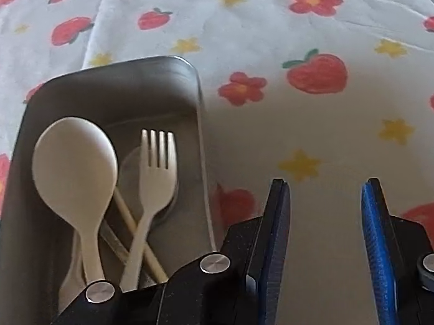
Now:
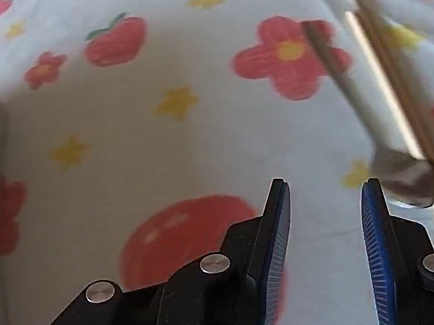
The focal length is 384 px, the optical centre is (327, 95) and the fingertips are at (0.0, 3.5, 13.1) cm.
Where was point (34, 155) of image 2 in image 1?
[256, 166]
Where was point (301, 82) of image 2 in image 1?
out of view
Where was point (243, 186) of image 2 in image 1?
out of view
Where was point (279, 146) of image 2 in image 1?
out of view
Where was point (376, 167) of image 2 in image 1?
out of view
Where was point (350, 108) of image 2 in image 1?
out of view
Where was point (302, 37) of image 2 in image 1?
out of view
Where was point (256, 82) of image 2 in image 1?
out of view
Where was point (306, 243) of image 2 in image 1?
out of view
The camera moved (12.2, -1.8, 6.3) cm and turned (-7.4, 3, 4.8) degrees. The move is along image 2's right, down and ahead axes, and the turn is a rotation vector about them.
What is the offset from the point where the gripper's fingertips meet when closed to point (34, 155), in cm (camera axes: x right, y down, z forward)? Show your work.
In image 1: (256, 166)
Lens distortion: too large to triangulate
Depth ≈ 18.1 cm
Right of the camera ≈ -17.8 cm
Down from the camera ≈ 3.6 cm
Offset = (right, down, depth) - fingertips = (-17.8, 3.6, 18.1) - (0.0, 3.5, 13.1) = (-17.8, 0.1, 5.0) cm
Between the fingers? no
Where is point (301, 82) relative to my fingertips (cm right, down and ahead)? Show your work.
In image 1: out of view, so can't triangulate
Depth ≈ 22.3 cm
Right of the camera = (x - centre x) × depth / focal length = (301 - 327) × 22.3 / 384 = -1.5 cm
Down from the camera = (y - centre y) × depth / focal length = (82 - 95) × 22.3 / 384 = -0.8 cm
Offset = (right, down, depth) - fingertips = (-1.5, -0.8, 22.3) - (0.0, 3.5, 13.1) = (-1.5, -4.3, 9.2) cm
Between the fingers? no
